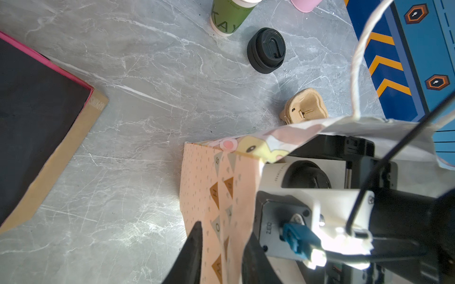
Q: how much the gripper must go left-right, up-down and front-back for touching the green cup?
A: 0.016 metres right, then 0.150 metres up, then 0.292 metres forward.
